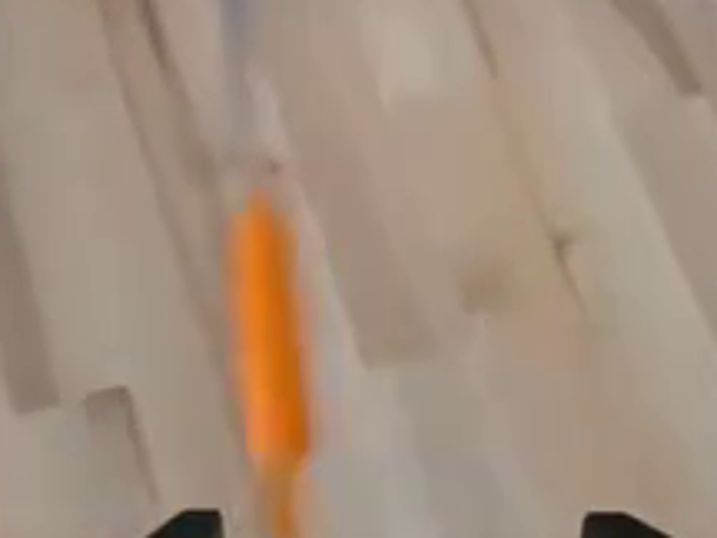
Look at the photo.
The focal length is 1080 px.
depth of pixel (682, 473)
Approx. 39.8 centimeters.
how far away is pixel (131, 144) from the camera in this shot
Approx. 43.9 centimeters.
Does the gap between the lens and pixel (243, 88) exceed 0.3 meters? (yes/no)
Yes.
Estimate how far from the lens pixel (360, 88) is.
Approx. 45.9 centimeters.
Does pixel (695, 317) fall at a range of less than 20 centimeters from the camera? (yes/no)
No.
